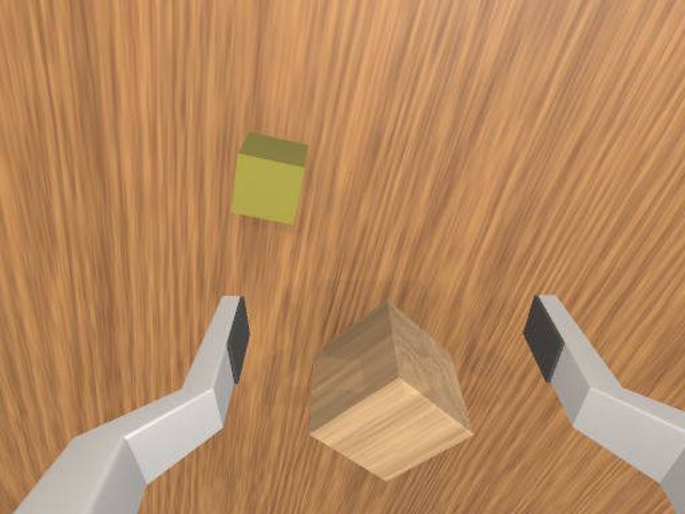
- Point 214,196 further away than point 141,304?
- No
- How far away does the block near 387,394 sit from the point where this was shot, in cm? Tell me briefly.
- Maybe 18.9 cm.
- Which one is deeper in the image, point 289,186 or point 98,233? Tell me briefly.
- It's point 98,233.
